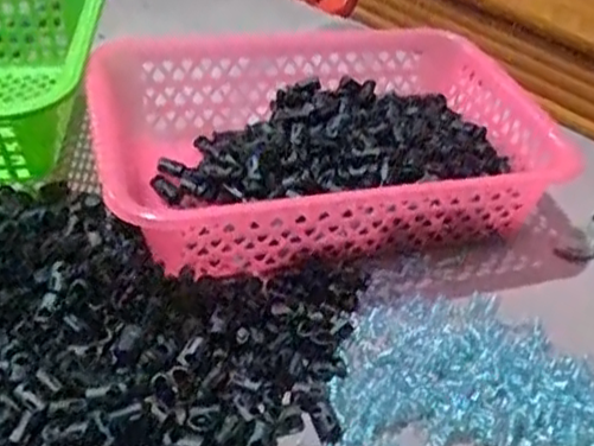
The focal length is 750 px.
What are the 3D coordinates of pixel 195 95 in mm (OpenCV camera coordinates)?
(-79, -100, 590)

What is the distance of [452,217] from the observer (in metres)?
0.492

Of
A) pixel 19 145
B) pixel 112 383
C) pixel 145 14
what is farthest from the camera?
pixel 145 14

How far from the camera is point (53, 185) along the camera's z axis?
0.552 metres

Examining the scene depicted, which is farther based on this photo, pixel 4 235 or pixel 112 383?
pixel 4 235

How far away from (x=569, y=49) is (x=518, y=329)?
1085 millimetres

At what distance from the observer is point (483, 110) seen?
1.923ft

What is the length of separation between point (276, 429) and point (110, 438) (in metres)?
0.084

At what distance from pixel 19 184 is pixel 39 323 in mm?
163

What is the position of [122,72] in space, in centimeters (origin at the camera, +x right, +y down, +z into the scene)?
(-13.0, -11.2, 56.8)

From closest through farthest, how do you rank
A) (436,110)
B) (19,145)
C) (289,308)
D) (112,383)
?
1. (112,383)
2. (289,308)
3. (19,145)
4. (436,110)

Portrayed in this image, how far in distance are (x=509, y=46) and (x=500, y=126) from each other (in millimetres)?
1031

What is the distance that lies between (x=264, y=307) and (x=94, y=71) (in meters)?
0.203

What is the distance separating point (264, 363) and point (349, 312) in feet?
0.220

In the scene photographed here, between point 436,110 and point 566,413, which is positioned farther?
point 436,110

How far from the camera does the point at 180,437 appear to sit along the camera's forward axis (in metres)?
0.382

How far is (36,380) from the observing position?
1.310ft

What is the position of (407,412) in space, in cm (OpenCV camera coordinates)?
(6.0, 10.4, 41.0)

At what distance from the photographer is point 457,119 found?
0.581 meters

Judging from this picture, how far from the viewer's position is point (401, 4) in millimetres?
1634

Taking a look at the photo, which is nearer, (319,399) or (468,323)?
(319,399)

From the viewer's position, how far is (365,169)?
50.7cm

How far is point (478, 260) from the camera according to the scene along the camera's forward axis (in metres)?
0.520
